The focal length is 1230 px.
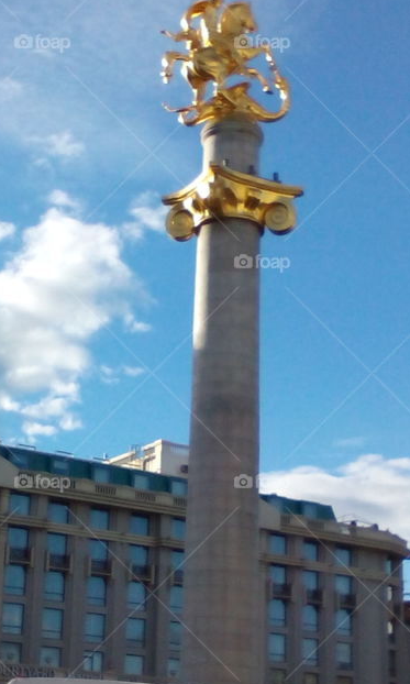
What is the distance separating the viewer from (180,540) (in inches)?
2497

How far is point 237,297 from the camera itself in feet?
87.9

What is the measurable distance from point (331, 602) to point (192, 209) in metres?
44.4

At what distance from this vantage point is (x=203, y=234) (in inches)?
1087

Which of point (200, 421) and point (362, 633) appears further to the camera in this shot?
point (362, 633)

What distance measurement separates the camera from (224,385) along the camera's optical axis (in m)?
26.2

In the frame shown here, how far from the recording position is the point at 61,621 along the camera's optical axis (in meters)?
58.8

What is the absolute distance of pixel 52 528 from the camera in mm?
59226

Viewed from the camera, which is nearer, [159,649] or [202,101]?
[202,101]

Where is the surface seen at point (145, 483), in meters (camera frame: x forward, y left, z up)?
(64.84, 3.14, -7.49)

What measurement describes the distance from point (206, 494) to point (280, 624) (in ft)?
138

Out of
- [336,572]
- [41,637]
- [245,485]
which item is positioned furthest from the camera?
[336,572]

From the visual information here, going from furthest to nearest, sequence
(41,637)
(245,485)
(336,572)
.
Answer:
(336,572) > (41,637) > (245,485)

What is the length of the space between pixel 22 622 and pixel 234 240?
35310mm

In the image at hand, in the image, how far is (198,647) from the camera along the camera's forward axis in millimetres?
25021

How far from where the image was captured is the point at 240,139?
28.1 meters

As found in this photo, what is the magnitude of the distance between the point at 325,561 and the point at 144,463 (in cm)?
1422

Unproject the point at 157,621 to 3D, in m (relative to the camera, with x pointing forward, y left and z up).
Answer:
(61.49, 2.38, -14.16)

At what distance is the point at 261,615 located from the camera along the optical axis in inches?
2500

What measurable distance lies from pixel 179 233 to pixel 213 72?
3887mm

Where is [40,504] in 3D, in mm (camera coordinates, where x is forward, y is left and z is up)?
(59296, 8036, -7903)

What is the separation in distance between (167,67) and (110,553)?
36.0m

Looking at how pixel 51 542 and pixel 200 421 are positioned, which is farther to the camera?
pixel 51 542
